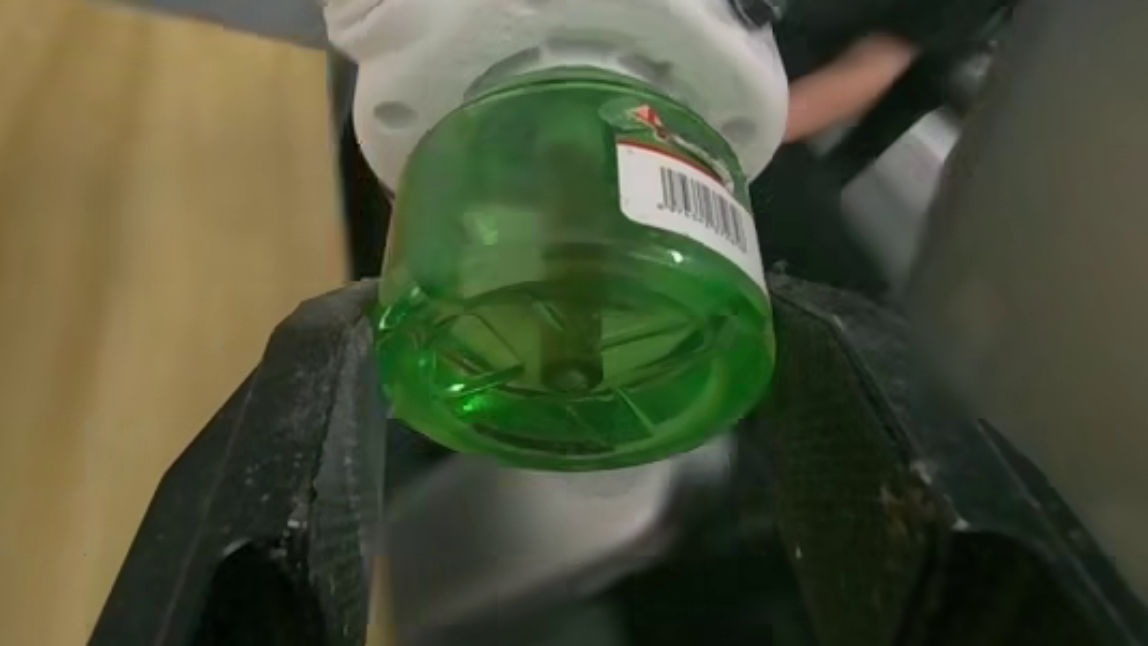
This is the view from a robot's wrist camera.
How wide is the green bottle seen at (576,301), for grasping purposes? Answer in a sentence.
A grasp on the green bottle seen at (576,301) requires a jaw opening of about 38 mm.
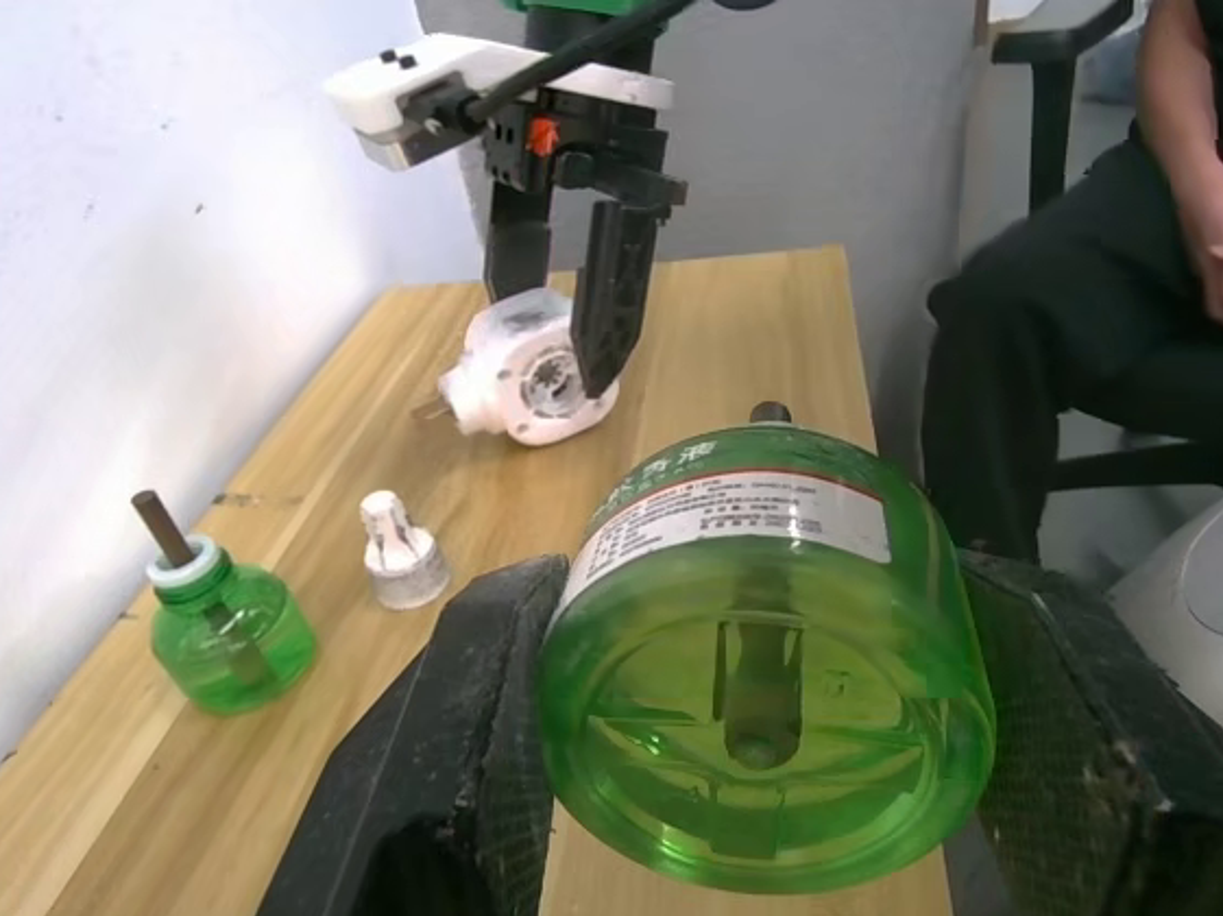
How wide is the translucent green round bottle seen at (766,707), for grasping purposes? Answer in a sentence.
A grasp on the translucent green round bottle seen at (766,707) requires a jaw opening of about 41 mm.
